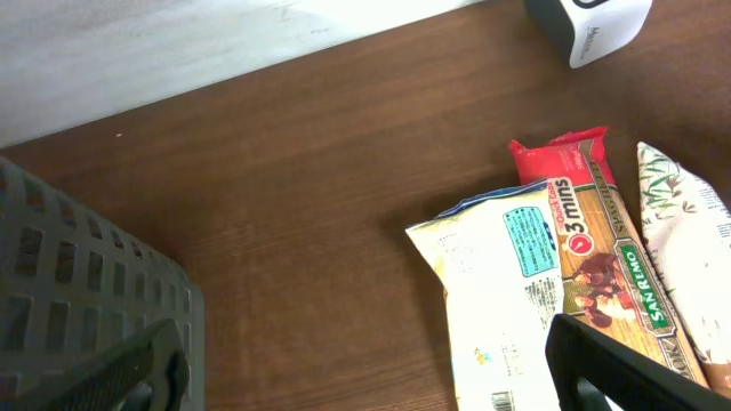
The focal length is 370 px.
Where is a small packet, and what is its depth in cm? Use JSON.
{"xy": [486, 244], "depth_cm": 32.6}
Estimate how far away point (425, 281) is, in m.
0.363
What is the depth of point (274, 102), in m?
0.480
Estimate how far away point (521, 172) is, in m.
0.364
